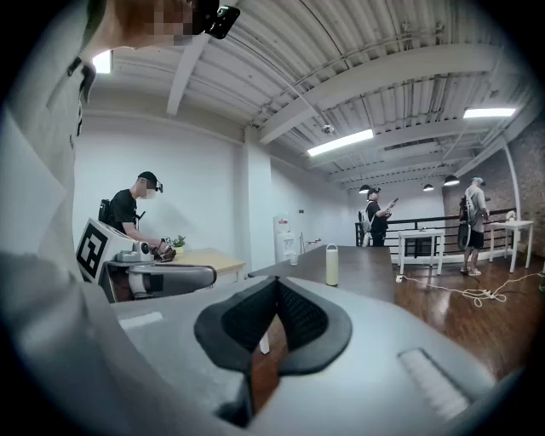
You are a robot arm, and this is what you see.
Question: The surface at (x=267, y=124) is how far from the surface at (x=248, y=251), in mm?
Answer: Around 2234 mm

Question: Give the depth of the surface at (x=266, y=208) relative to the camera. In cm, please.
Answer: Around 226.5 cm

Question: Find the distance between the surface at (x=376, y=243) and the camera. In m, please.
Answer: Around 1.964 m

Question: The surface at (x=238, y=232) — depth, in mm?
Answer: Around 2127 mm

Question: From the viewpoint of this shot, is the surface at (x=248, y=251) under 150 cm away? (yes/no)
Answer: No

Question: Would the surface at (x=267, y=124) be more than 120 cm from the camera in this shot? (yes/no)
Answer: Yes

